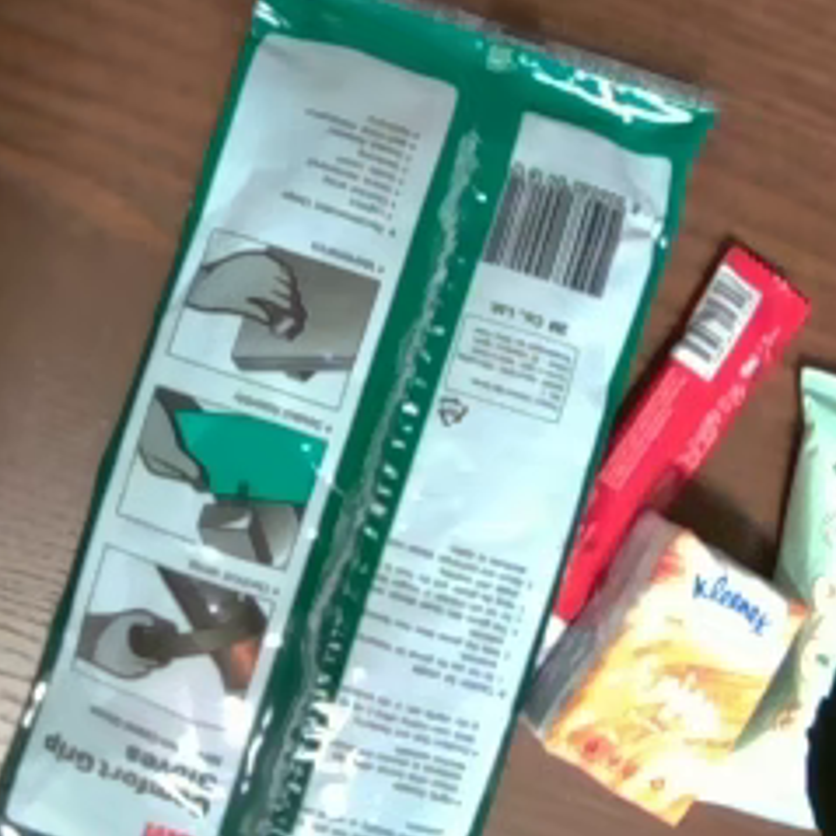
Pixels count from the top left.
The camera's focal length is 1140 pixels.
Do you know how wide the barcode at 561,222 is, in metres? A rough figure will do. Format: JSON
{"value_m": 0.03}
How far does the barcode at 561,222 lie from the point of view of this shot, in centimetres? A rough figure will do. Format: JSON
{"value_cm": 33}
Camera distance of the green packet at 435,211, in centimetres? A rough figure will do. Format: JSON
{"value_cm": 33}
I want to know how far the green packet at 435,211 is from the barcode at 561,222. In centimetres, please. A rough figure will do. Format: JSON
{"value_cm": 4}
